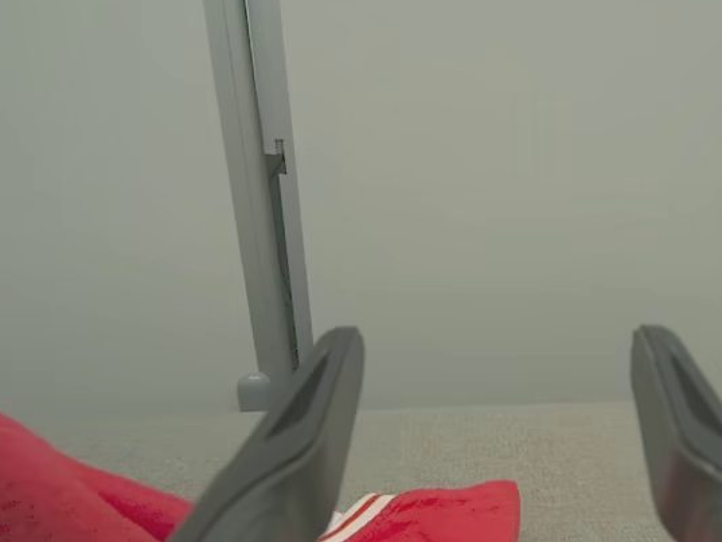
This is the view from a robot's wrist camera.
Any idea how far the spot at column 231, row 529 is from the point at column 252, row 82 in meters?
0.669 m
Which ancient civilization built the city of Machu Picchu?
The Inca
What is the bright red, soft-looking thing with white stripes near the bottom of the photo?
A piece of red fabric, possibly clothing
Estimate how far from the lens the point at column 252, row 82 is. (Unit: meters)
0.701 m
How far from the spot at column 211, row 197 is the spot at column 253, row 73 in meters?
0.135 m
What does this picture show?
A gripper's two grey fingers reach over a pale textured surface where red fabric lies, with plain light panels and a grey upright frame behind.
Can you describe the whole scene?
Two grey gripper fingers come into view at the lower left and lower right, above a pale, textured surface. Red cloth with white striped trim lies at the bottom and lower left. Behind it are plain pale grey panels, with a slightly tilted grey metal frame running up between them.
